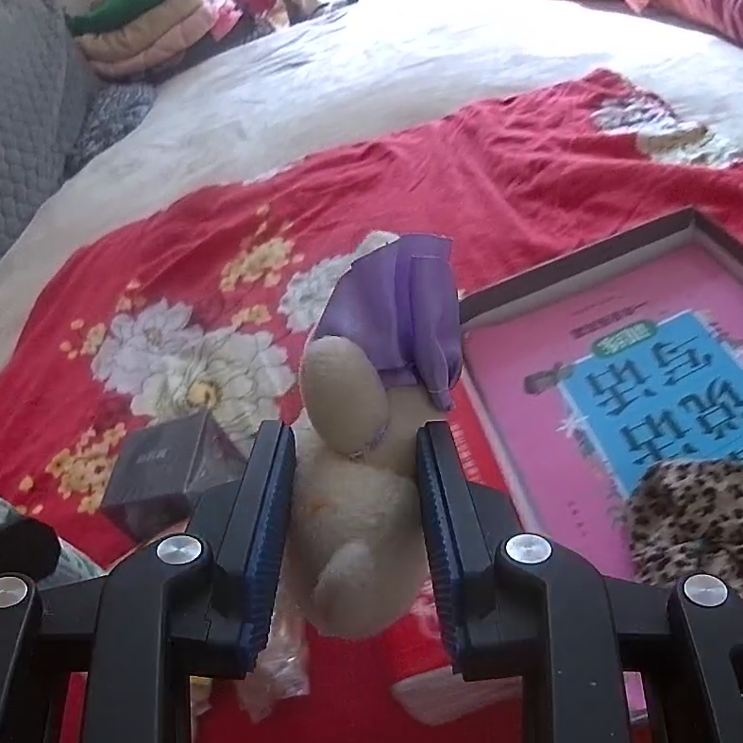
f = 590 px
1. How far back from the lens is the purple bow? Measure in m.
Approximately 0.125 metres
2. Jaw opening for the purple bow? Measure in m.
Approximately 0.030 metres
